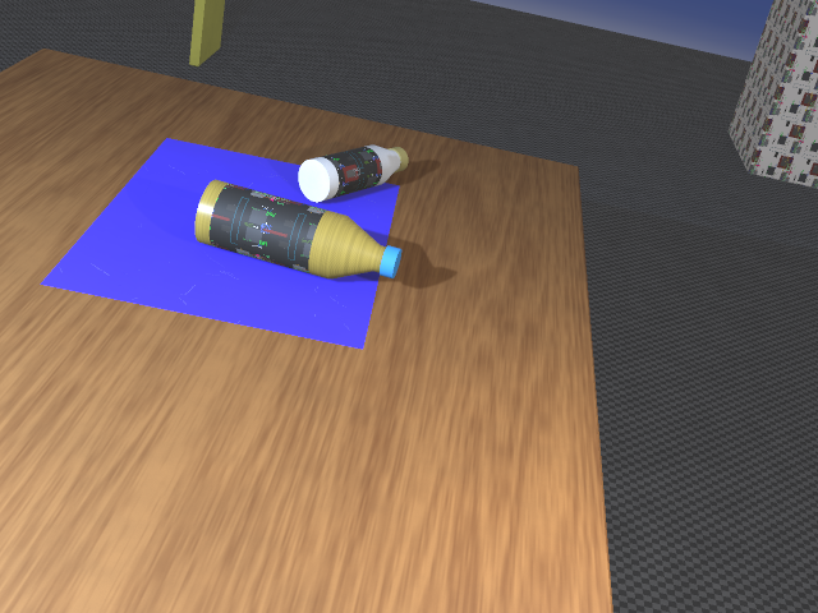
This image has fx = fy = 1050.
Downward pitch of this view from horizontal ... 28°
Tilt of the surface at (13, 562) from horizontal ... 0°
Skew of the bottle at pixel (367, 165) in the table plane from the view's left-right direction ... 51°
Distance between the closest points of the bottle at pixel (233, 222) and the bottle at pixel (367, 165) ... 121 mm
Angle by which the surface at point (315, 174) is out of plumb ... 0°
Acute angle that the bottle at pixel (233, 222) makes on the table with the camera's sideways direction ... 14°
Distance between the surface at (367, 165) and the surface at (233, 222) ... 254 mm
